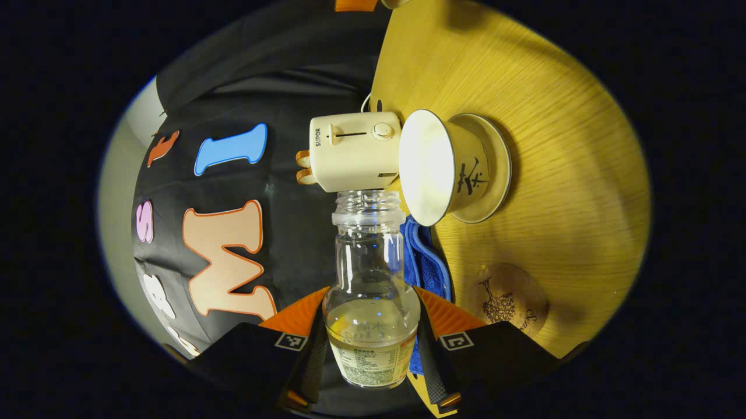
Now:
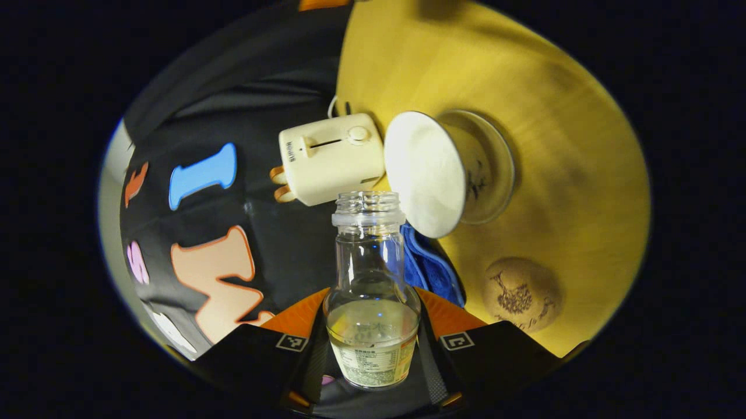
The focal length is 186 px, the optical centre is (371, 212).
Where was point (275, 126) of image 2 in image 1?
[309, 113]
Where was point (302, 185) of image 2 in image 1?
[323, 171]
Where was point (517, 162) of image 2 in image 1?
[515, 166]
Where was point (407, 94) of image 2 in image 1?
[431, 97]
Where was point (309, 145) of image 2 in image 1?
[335, 134]
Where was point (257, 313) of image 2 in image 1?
[253, 287]
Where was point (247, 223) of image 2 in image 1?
[266, 199]
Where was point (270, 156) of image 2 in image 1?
[299, 139]
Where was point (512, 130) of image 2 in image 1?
[517, 136]
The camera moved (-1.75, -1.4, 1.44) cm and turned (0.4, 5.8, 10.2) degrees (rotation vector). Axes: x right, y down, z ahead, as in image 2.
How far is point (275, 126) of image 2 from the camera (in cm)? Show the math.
In image 1: (309, 113)
Lens distortion: too large to triangulate
Depth by eye ≈ 51.9 cm
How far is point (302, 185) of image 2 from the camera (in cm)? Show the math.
In image 1: (323, 171)
Lens distortion: too large to triangulate
Depth by eye ≈ 30.7 cm
